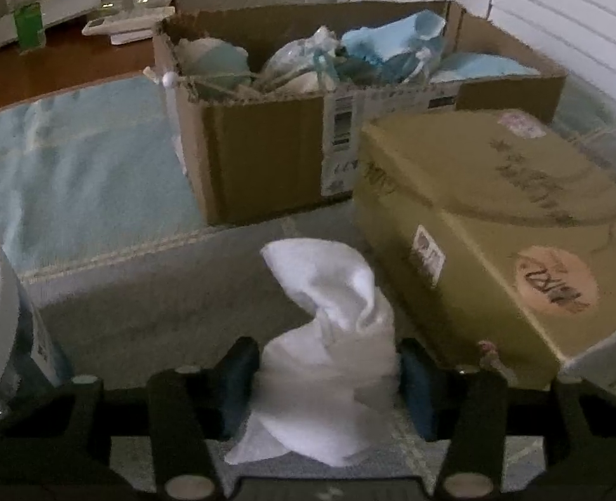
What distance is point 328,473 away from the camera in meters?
0.143

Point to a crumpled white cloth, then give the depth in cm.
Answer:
(335, 318), 14.0 cm

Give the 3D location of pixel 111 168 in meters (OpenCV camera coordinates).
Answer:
(-0.118, -0.048, 0.264)

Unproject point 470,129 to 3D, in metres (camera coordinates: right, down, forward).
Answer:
(0.070, -0.052, 0.191)

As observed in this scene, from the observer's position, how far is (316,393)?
0.128 meters

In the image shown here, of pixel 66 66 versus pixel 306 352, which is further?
pixel 66 66

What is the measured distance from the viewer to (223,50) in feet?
0.850

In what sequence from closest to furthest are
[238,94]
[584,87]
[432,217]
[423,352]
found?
[423,352] → [432,217] → [238,94] → [584,87]

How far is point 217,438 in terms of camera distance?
0.333ft

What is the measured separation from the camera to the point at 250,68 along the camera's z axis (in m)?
0.300

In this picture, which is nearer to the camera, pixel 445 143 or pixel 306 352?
pixel 306 352

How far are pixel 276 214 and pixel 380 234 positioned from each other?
59mm

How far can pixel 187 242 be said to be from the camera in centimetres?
22.3

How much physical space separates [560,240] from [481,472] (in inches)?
4.09

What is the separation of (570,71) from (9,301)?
466mm

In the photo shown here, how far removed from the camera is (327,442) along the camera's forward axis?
12.8cm

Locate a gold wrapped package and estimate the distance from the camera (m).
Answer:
[512,216], 0.149 m

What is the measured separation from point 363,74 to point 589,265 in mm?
175

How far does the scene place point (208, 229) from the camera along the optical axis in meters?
0.230
